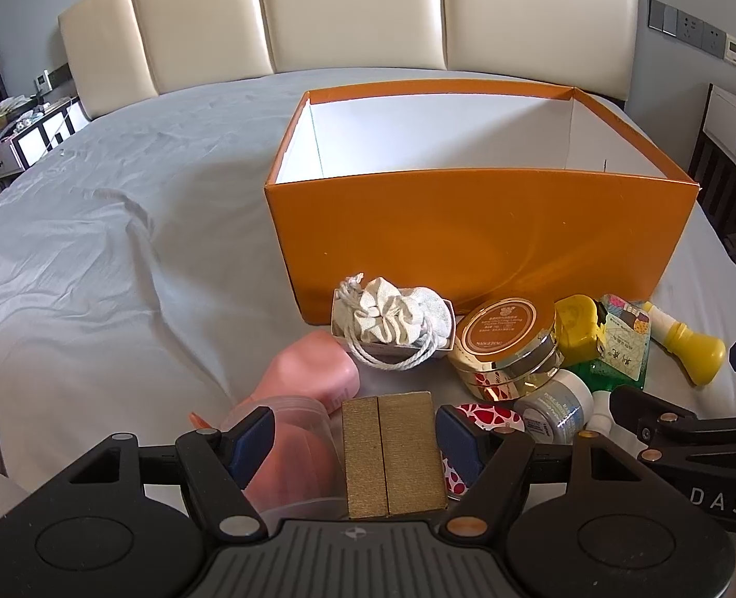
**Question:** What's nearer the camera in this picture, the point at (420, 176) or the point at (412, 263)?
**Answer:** point at (420, 176)

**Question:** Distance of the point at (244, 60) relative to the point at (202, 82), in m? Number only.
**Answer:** 0.176

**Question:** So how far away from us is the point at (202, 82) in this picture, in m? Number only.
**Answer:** 0.987

